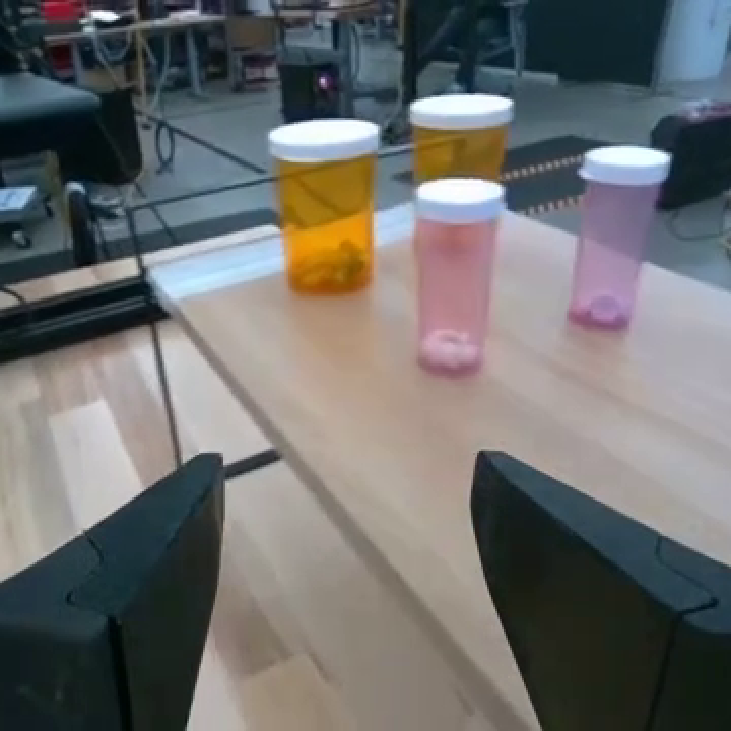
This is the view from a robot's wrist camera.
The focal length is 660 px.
Taking x as the pixel column, increasing rightward, which object would argmax over x return: the white cap @ (620,165) or the pink bottle @ (457,202)? Answer: The white cap.
Packing a shelf left to right in the order shown in the photo, does the white cap @ (620,165) go in before or after the pink bottle @ (457,202)? Answer: After.
